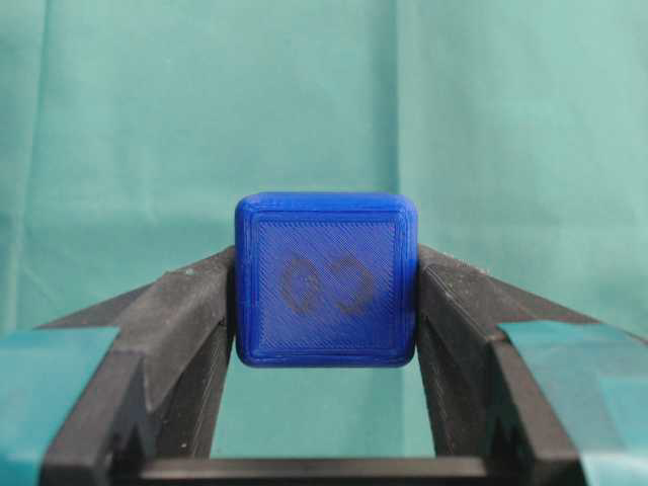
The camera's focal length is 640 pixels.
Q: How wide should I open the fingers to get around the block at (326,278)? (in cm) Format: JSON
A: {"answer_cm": 4.1}
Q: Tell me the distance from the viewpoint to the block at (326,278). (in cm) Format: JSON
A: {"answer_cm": 14.6}
